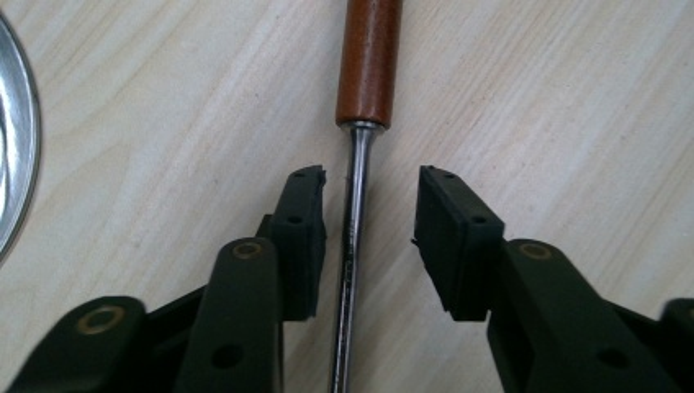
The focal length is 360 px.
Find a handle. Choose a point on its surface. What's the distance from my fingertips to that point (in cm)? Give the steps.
Where the fingertips would meet: pixel (378, 203), depth ≈ 11.2 cm
Handle: pixel (372, 28), depth ≈ 9.5 cm
Forward = object depth - fingertip depth = 9.5 - 11.2 = -1.7 cm
Right of the fingertips ≈ -0.3 cm
Down from the fingertips ≈ -4.7 cm
Straight-line distance = sqrt(forward^2 + right^2 + down^2) = sqrt((-1.7)^2 + (-0.3)^2 + (-4.7)^2) = 5.0 cm
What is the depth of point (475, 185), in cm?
12.3
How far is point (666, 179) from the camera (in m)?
0.124
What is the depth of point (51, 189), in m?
0.119
